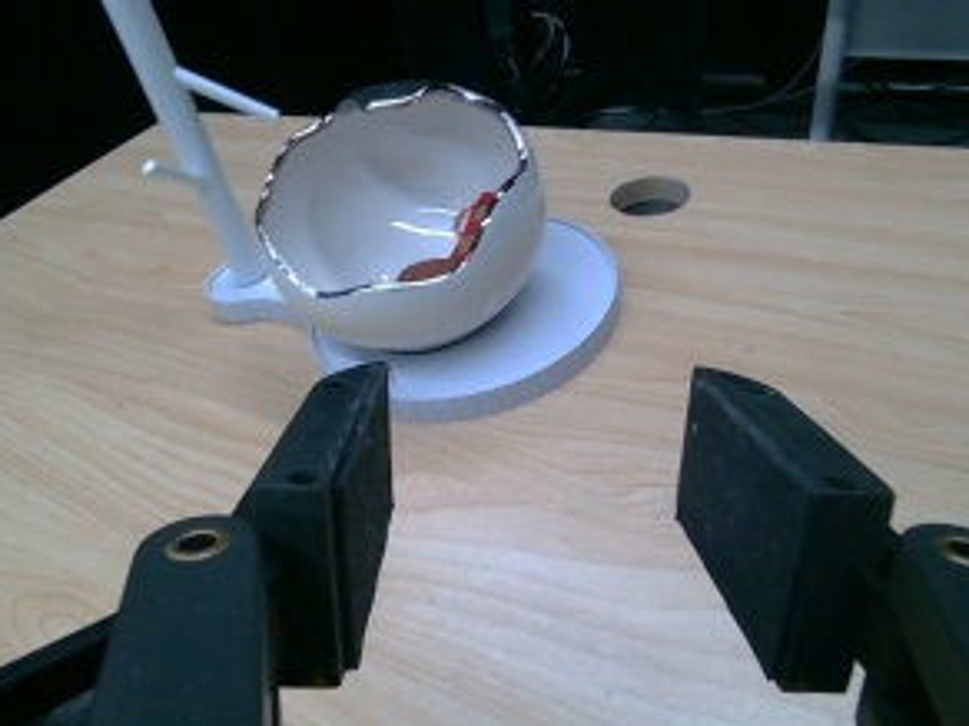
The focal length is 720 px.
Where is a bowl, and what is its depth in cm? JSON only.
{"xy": [399, 207], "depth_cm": 40.0}
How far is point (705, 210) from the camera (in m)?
0.432
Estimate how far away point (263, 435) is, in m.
0.360
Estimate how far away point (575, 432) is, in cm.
32.2
